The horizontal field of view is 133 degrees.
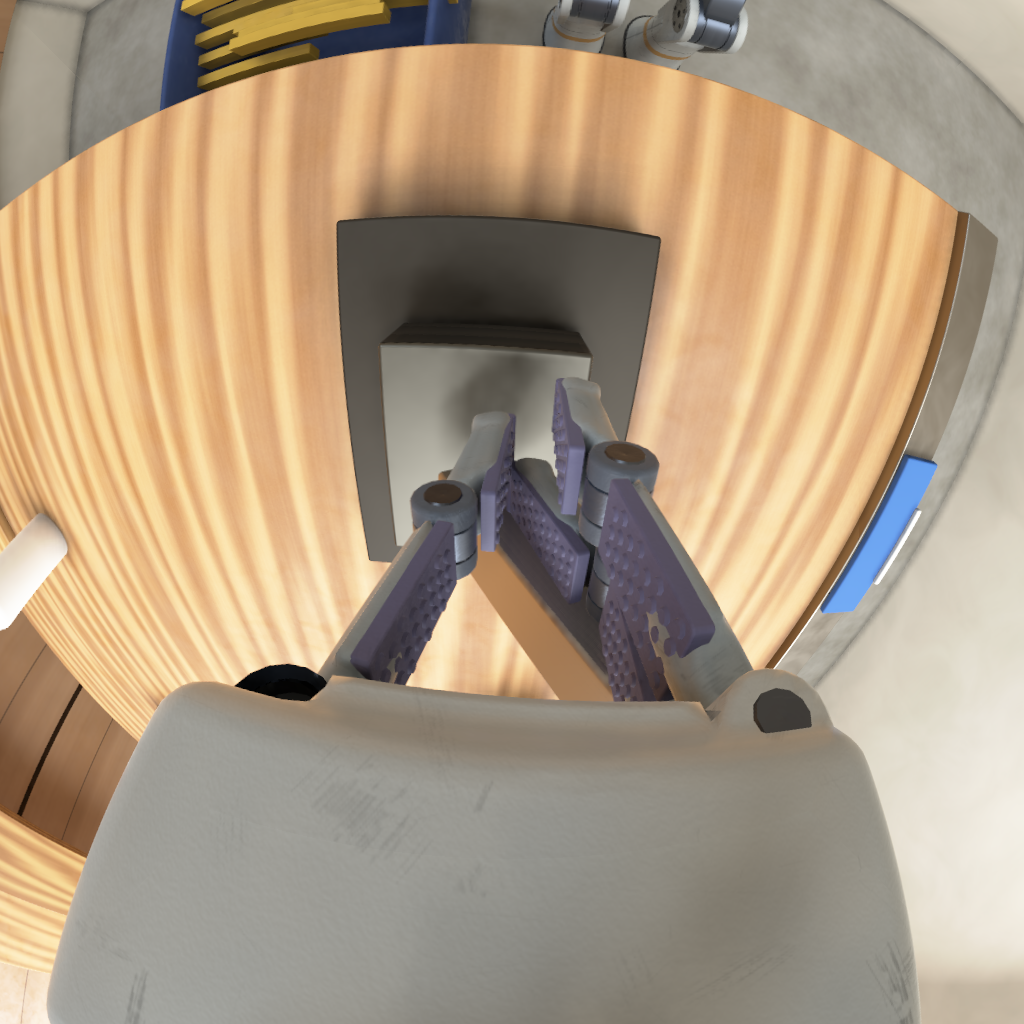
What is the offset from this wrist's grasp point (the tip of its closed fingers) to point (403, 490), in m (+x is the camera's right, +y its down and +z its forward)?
(-0.059, 0.004, 0.081)

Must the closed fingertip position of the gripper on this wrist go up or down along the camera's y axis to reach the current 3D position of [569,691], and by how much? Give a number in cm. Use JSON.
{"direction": "down", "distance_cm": 6.3}

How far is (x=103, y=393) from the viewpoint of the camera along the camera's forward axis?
249mm

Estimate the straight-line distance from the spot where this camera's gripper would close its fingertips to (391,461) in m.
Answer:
0.095

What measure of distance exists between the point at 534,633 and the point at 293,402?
9.26 inches

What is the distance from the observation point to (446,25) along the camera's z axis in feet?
1.267

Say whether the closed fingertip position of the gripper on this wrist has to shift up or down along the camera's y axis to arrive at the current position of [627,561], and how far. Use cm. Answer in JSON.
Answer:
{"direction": "down", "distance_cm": 2.3}

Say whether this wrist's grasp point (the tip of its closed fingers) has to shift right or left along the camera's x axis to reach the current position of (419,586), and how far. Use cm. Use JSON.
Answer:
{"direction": "left", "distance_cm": 2.2}

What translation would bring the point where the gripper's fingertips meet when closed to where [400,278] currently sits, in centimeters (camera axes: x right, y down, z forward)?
(-6.0, -10.1, 6.2)

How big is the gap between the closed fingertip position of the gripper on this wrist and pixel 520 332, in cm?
9.5

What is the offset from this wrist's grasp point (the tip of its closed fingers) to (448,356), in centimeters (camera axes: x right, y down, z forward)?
(-3.2, -5.0, 4.2)

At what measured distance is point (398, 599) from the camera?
0.072m

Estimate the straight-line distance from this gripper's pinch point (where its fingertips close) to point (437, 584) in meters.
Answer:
0.056

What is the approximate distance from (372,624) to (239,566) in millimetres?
372

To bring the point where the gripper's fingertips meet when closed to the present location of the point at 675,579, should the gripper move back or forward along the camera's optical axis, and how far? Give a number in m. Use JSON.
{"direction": "back", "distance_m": 0.070}

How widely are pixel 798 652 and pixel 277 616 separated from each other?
56.4 cm

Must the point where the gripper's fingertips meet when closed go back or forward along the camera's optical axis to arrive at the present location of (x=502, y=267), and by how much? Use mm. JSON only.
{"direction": "forward", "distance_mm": 59}

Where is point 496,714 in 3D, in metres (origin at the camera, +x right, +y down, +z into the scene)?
(-0.002, 0.021, 0.043)

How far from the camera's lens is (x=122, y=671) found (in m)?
0.528

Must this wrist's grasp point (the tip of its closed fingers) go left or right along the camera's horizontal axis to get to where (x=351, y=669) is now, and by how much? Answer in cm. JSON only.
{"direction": "left", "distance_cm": 3.0}
